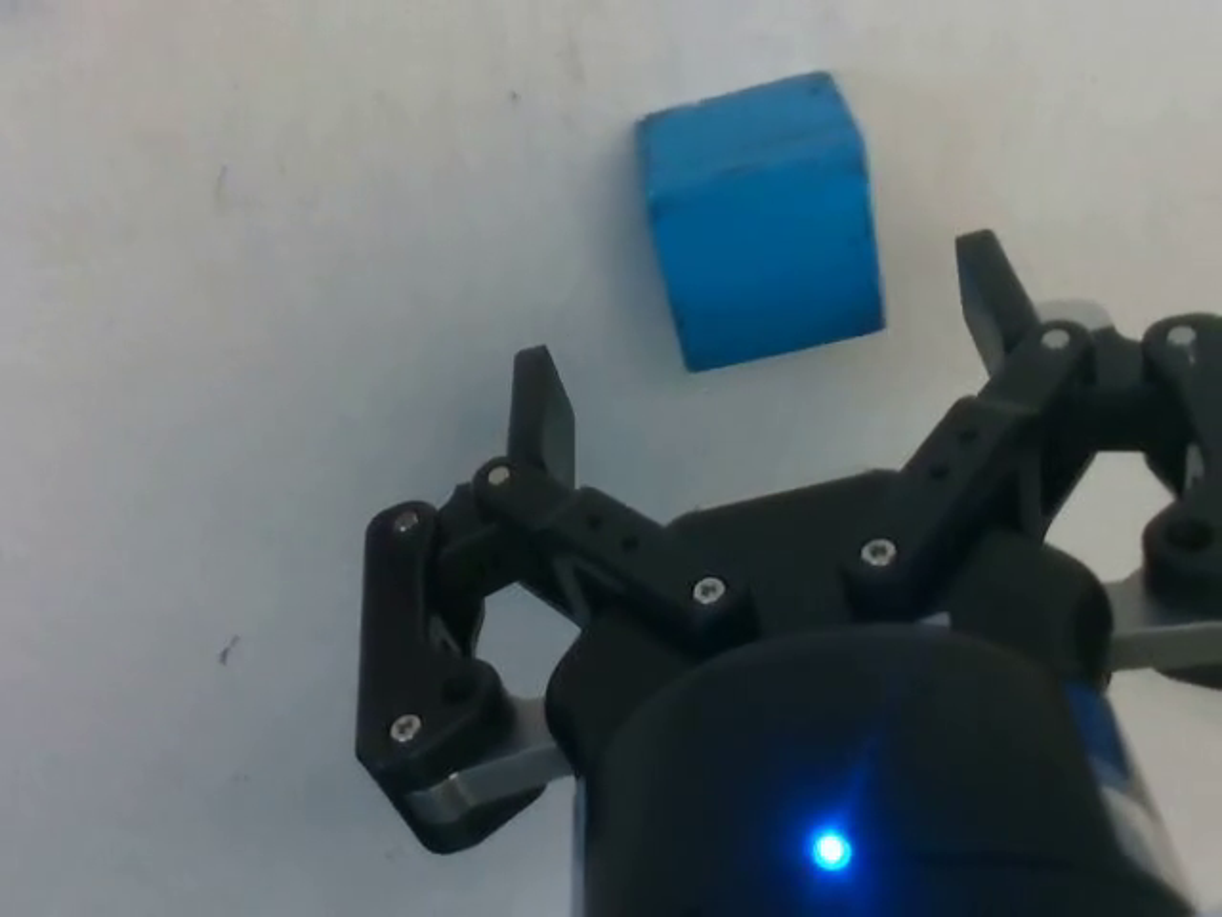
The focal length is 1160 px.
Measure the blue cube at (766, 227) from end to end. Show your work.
Actual size ~ 6.7 cm
Endpoints: (735, 92), (795, 350)
Size in pixels = sqrt((795 - 735)**2 + (350 - 92)**2) = 265 px
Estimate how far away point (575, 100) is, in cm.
29.5
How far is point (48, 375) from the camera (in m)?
0.340
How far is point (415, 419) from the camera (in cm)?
35.2
